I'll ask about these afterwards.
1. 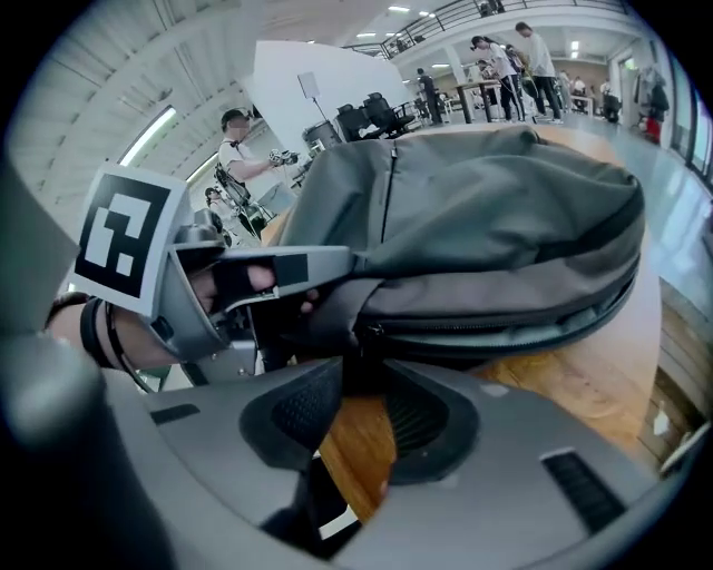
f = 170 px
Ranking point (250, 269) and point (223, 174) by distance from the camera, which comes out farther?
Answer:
Point (223, 174).
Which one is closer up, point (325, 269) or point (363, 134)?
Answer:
Point (325, 269).
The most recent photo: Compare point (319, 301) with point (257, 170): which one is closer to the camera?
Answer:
Point (319, 301).
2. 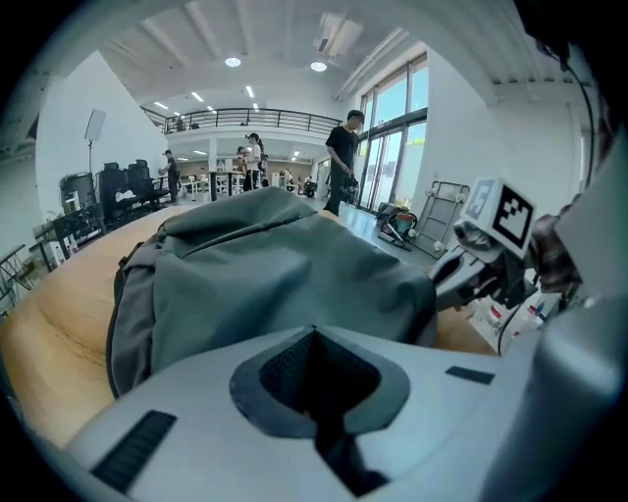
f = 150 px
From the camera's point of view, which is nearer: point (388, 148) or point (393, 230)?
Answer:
Point (393, 230).
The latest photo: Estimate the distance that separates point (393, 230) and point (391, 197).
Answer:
173.6 cm.
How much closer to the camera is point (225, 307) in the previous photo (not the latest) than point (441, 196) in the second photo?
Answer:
168.4 cm.
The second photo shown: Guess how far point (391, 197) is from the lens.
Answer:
336.0 cm.
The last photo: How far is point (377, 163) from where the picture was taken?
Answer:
376.8 cm.
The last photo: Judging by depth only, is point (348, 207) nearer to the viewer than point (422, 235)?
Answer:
Nope.
